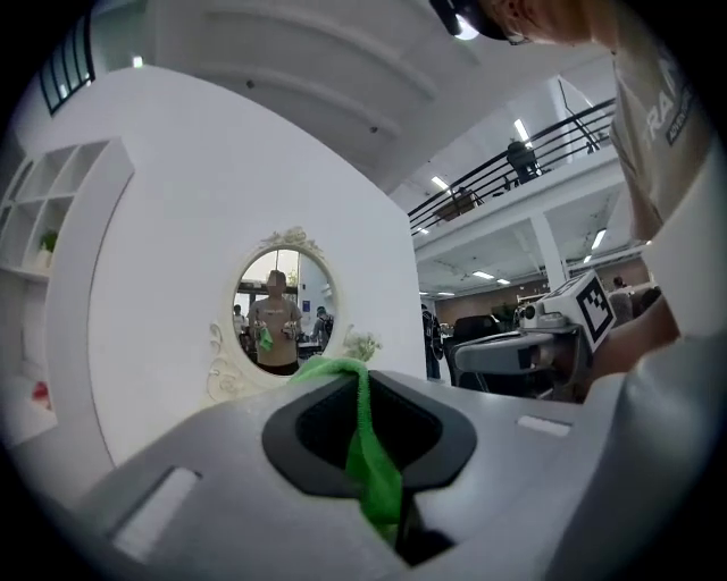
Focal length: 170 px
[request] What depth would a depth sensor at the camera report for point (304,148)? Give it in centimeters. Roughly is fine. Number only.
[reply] 97
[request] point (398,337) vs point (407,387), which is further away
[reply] point (398,337)
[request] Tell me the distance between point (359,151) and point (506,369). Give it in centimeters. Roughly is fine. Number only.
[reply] 574
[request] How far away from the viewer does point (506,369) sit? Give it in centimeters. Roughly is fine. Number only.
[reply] 13
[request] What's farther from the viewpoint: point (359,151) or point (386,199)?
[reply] point (359,151)
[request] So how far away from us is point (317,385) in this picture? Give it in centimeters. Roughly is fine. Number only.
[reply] 8
